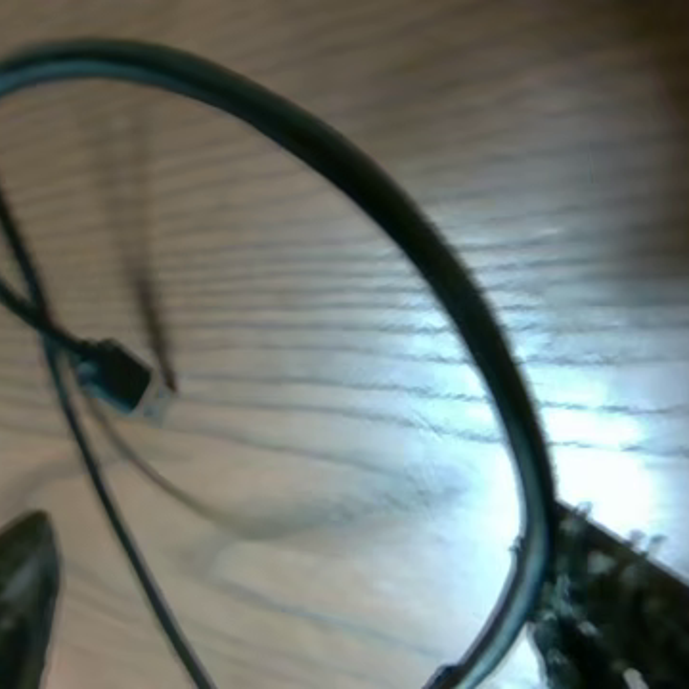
Width-wise, the small plug @ (117,379) comes in at 0.6 inches.
The small plug @ (117,379) is at a depth of 7.0 inches.
From one end to the other, the small plug @ (117,379) is roughly 1.2 inches.
